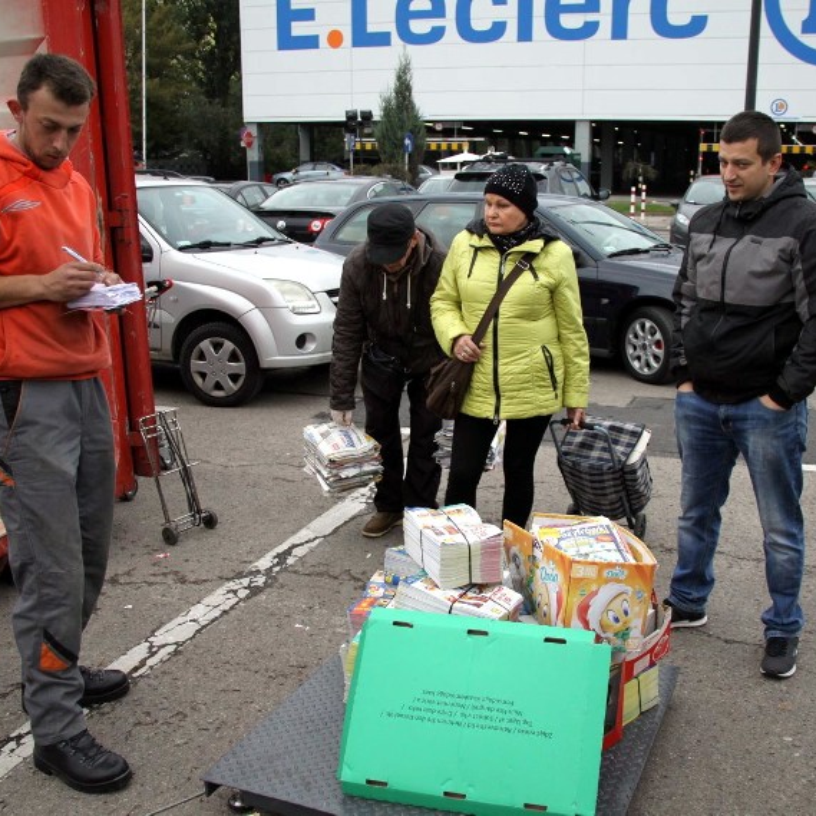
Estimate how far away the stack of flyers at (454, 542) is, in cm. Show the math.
Opposite edges: (404, 547), (503, 547)
Actual size ≈ 34.0 cm
Size in the image = 503 − 404 = 99 px
Focal length ≈ 970 px
Depth = focal length × actual size / size in the image = 970 × 34.0 / 99 = 333.1 cm
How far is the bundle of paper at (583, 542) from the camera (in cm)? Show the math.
Opposite edges: (532, 529), (634, 560)
Actual size ≈ 36.8 cm
Size in the image = √((634 − 532)² + (560 − 529)²) = 107 px
Depth = focal length × actual size / size in the image = 970 × 36.8 / 107 = 333.6 cm
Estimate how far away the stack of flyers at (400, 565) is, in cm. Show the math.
Opposite edges: (382, 568), (421, 568)
Actual size ≈ 14.7 cm
Size in the image = 421 − 382 = 39 px
Depth = focal length × actual size / size in the image = 970 × 14.7 / 39 = 365.6 cm
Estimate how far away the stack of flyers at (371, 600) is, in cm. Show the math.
Opposite edges: (391, 573), (350, 637)
Actual size ≈ 26.9 cm
Size in the image = √((391 − 350)² + (637 − 573)²) = 76 px
Depth = focal length × actual size / size in the image = 970 × 26.9 / 76 = 343.3 cm
